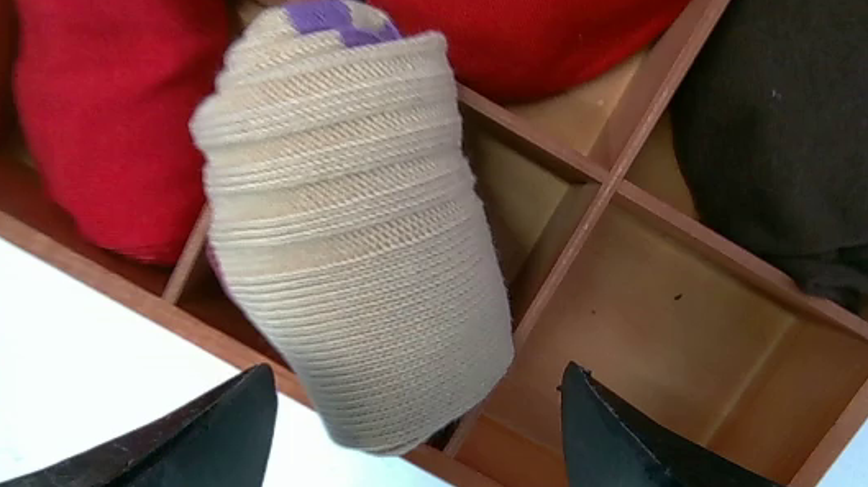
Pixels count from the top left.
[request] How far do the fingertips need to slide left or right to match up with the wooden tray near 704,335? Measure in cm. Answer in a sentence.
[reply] I need to move sideways to line up with the wooden tray near 704,335, and the move is 9.0cm to the right.
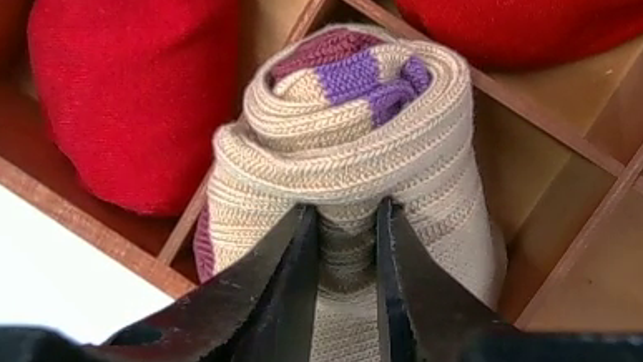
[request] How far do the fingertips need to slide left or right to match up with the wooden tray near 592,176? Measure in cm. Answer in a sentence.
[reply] I need to move sideways to line up with the wooden tray near 592,176, and the move is 6.3cm to the right.
